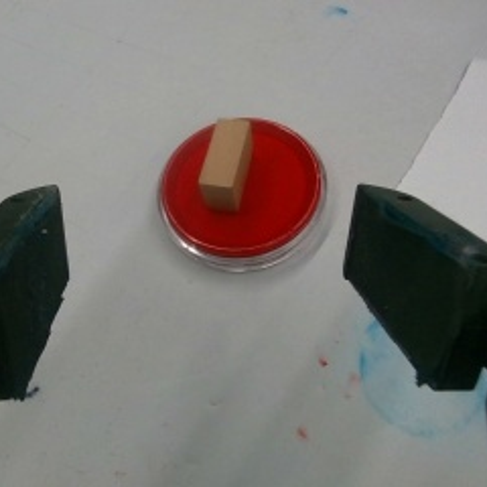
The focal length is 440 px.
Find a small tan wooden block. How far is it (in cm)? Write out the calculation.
Position in the image: (224, 165)
Edge pixels: (216, 207), (236, 120)
Size in the image = sqrt((236 - 216)**2 + (207 - 120)**2) = 89 px
Actual size ~ 3.9 cm
Distance = focal length * actual size / size in the image = 440 * 3.9 / 89 = 19.3 cm
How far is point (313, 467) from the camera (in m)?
0.164
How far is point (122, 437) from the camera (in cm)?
18.2
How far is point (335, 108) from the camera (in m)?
0.231
